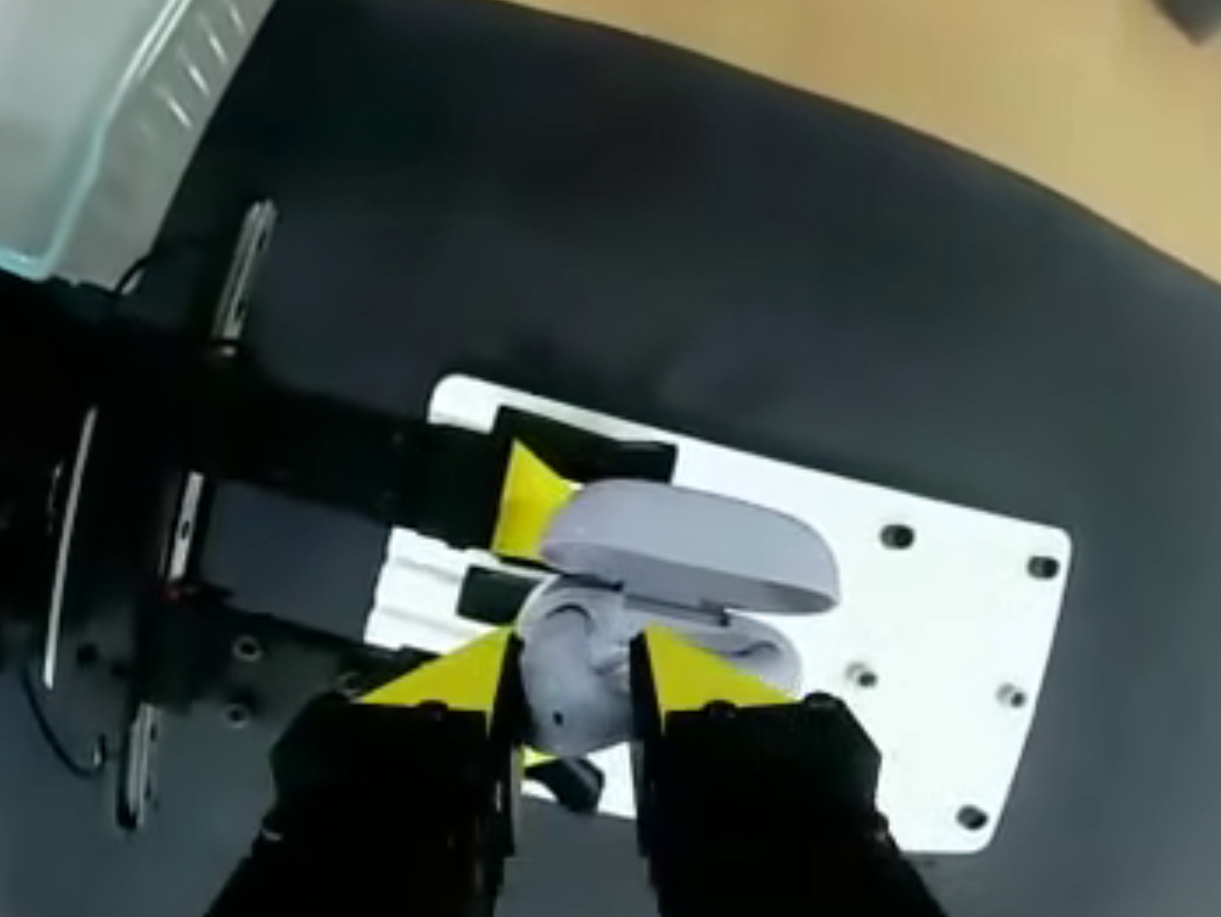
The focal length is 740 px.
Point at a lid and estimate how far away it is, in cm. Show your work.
Location: (694, 551)
Edge pixels: (551, 525), (834, 572)
Size in pixels = √((834 − 551)² + (572 − 525)²) = 287 px
Physical size ≈ 4.5 cm
Depth = focal length × physical size / size in pixels = 740 × 4.5 / 287 = 11.6 cm
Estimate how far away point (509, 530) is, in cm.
12.9
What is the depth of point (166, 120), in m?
0.28
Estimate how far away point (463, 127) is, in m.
0.33
